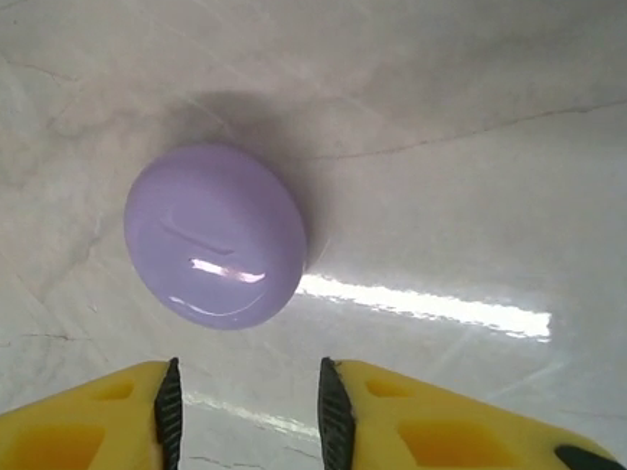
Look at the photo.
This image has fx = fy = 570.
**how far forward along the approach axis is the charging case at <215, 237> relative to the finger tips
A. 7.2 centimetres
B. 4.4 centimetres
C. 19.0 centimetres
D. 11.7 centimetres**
B. 4.4 centimetres

